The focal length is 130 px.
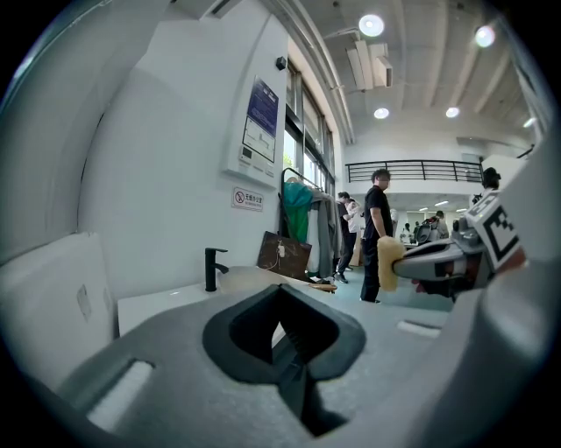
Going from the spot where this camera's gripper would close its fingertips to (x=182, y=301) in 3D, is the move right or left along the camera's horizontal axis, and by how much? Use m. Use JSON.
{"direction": "left", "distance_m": 0.349}

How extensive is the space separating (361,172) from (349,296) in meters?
5.081

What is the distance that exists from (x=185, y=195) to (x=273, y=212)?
60.0cm

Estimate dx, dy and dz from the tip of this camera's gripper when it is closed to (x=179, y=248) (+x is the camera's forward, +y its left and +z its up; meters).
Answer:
(0.345, 0.416, -0.054)

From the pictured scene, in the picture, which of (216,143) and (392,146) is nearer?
(216,143)

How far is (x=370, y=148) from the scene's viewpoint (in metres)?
4.600

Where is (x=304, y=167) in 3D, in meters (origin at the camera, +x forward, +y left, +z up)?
(2.187, -0.424, 0.959)

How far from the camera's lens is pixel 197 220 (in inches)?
20.72

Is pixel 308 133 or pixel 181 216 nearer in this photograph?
pixel 181 216

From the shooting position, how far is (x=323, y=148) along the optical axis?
3358 mm

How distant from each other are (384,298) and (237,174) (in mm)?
2566

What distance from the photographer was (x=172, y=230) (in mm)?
432

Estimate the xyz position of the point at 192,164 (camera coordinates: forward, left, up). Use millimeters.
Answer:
(485, 379, 249)

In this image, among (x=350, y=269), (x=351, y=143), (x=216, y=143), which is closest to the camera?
(x=216, y=143)

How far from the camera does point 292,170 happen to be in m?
1.107

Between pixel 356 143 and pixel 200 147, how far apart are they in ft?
21.671

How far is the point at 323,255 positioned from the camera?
39.40 inches

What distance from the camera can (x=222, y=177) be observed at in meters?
0.621

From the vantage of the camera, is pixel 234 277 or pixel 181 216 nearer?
pixel 181 216

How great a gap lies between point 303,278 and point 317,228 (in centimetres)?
40.4

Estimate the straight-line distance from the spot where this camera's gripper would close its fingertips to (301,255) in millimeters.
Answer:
821

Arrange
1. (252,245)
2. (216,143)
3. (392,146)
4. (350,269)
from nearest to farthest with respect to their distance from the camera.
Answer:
(216,143) → (252,245) → (350,269) → (392,146)

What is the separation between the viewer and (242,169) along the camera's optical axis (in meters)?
0.671

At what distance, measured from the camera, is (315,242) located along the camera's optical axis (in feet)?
3.316

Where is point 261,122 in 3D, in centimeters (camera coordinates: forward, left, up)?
(77.4, 12.6, 68.0)

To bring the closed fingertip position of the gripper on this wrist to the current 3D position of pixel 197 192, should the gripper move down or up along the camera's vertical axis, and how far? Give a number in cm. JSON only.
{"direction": "up", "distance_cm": 18.7}

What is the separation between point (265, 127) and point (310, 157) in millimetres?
1972
